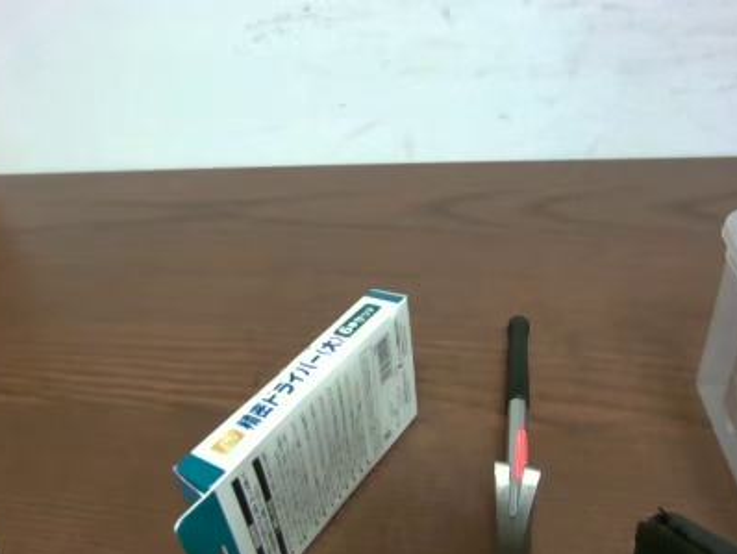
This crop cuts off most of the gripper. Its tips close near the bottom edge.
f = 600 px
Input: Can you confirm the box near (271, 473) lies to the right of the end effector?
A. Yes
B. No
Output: B
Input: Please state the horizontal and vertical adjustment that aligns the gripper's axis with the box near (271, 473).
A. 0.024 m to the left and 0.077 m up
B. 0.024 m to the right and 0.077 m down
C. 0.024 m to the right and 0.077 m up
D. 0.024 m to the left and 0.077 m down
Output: D
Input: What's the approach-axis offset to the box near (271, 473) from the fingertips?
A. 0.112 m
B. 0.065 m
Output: A
